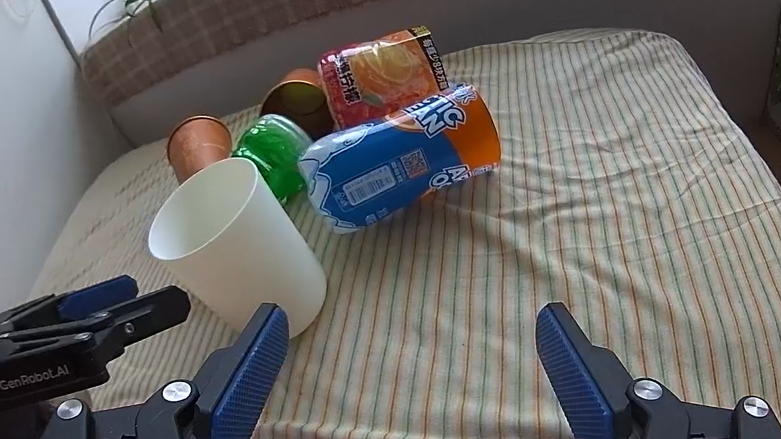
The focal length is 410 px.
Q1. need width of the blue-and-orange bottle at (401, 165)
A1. 5.6 centimeters

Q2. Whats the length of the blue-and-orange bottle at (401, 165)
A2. 12.4 centimeters

